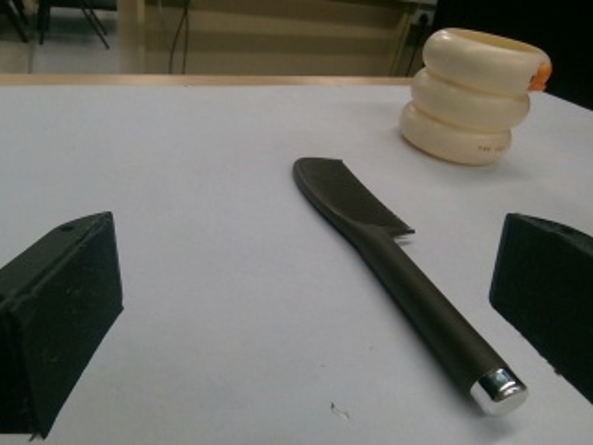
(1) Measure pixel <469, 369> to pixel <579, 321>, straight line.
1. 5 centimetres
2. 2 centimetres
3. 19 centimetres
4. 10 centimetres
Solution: 4.
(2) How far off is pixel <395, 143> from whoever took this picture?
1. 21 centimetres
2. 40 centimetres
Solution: 2.
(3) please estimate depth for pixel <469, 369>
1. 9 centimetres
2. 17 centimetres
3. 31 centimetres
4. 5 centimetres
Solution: 2.
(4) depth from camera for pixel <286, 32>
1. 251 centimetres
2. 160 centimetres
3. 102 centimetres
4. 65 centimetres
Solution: 2.
